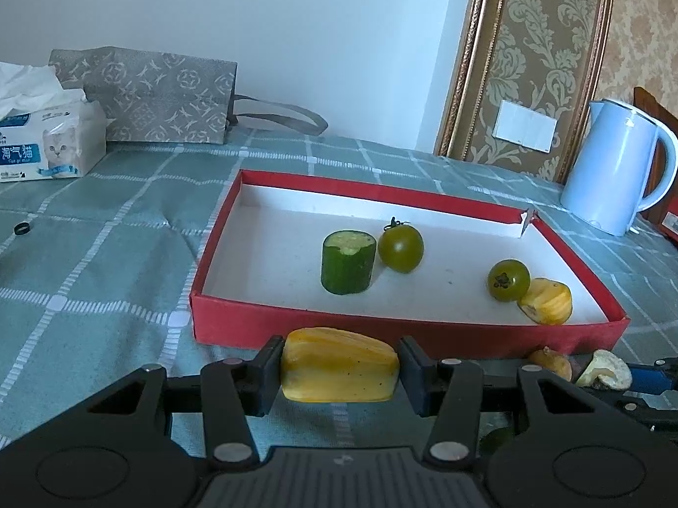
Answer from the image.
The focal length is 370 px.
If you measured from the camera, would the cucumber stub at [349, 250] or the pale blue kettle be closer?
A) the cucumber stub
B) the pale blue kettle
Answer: A
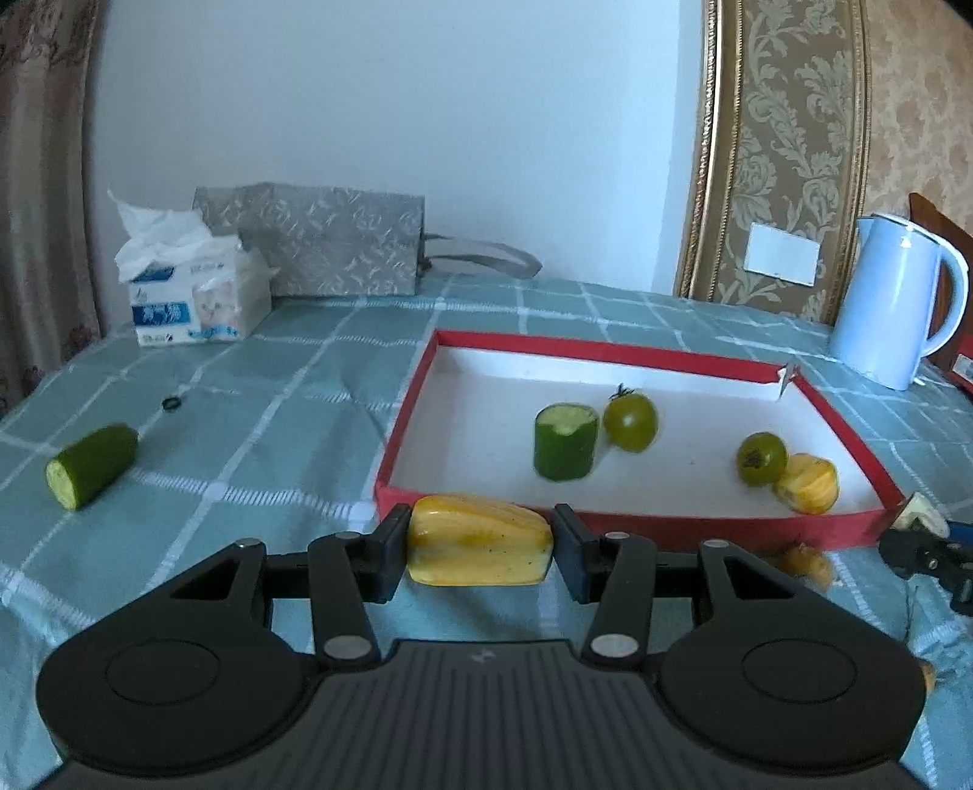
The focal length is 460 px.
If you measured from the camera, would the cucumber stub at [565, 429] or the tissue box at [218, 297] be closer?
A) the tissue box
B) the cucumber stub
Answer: B
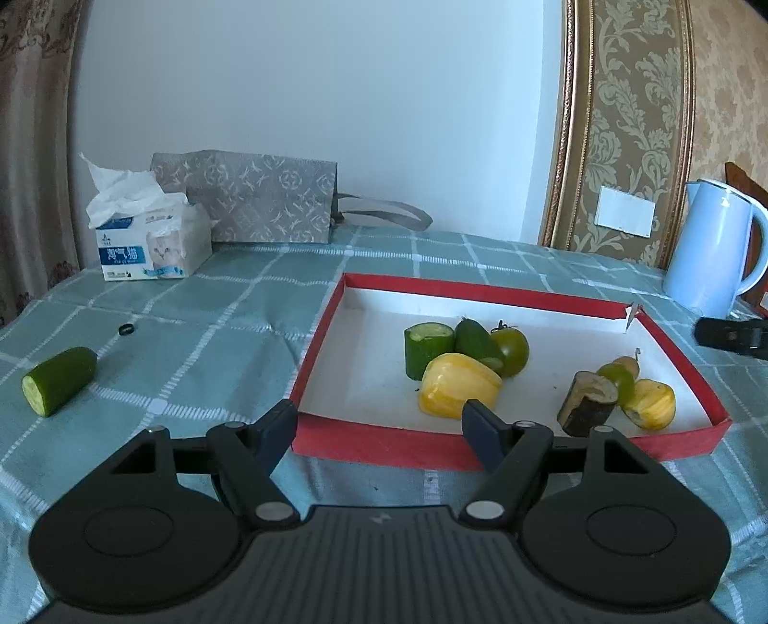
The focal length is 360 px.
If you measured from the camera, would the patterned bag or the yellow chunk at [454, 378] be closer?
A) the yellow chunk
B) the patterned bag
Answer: A
